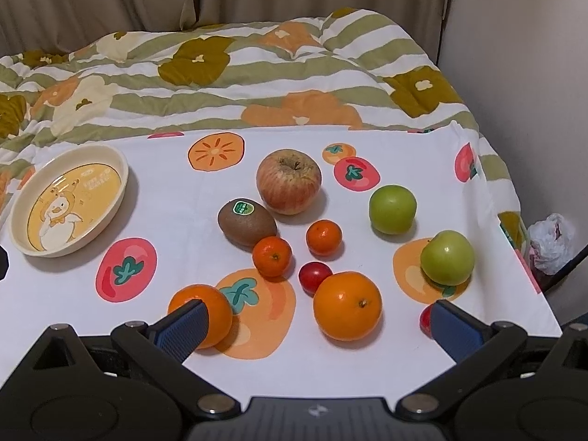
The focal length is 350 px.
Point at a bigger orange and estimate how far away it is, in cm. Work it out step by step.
Pixel: (348, 304)
Endpoints: (347, 271), (347, 340)
Span in the image = 340 − 271 = 69 px
Real span ≈ 5.9 cm
Depth = focal length × real span / span in the image = 350 × 5.9 / 69 = 29.9 cm
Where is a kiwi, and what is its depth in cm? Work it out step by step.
Pixel: (244, 221)
Endpoints: (234, 199), (257, 242)
Span in the image = √((257 − 234)² + (242 − 199)²) = 49 px
Real span ≈ 5.2 cm
Depth = focal length × real span / span in the image = 350 × 5.2 / 49 = 37.1 cm
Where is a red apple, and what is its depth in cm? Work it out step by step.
Pixel: (288, 178)
Endpoints: (269, 209), (304, 153)
Span in the image = √((304 − 269)² + (209 − 153)²) = 66 px
Real span ≈ 7.1 cm
Depth = focal length × real span / span in the image = 350 × 7.1 / 66 = 37.7 cm
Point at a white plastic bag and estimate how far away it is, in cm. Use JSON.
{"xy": [552, 235], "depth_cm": 71.0}
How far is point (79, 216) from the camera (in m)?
0.378
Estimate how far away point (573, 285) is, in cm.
68.5
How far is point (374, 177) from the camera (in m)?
0.440
